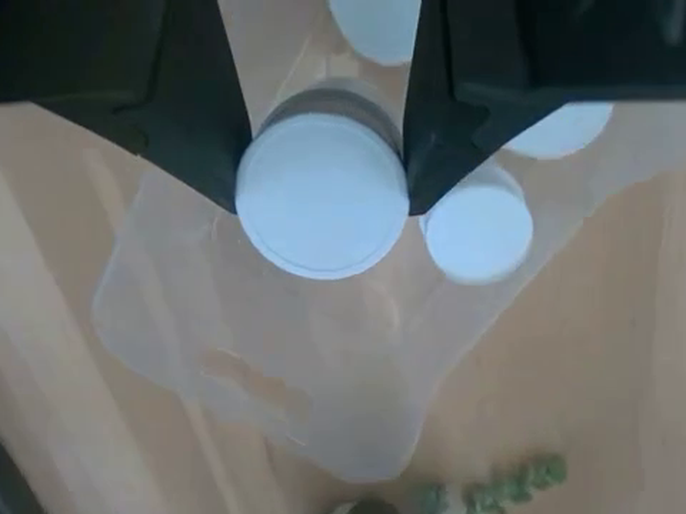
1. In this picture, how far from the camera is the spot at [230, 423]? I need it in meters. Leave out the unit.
0.308
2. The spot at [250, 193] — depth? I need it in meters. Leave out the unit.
0.098
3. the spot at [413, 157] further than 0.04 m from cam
yep
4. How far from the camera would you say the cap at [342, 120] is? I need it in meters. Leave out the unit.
0.092
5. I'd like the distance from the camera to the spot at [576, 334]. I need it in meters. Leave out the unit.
0.243
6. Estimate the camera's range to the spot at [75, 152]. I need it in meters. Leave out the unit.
0.243
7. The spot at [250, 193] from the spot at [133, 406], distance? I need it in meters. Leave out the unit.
0.269
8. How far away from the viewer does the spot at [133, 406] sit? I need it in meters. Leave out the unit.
0.313
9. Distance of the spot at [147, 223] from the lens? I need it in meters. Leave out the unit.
0.254
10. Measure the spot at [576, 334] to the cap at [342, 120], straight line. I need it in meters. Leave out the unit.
0.210
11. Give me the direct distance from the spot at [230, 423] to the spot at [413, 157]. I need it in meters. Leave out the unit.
0.268
